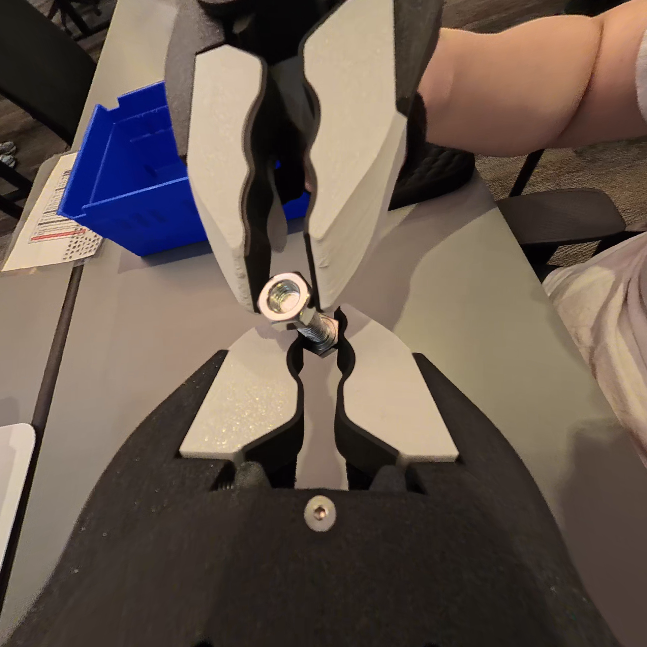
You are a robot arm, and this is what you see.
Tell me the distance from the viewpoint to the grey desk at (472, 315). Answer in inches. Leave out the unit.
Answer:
10.8
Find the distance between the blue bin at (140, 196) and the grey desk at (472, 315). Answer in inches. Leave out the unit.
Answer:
14.7
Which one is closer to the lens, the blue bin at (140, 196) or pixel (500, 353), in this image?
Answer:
pixel (500, 353)
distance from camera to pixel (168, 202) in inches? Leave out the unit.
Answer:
12.2
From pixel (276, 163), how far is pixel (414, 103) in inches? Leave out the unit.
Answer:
2.3
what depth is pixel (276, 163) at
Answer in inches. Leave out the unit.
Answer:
4.7
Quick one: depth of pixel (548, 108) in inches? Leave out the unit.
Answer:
9.2
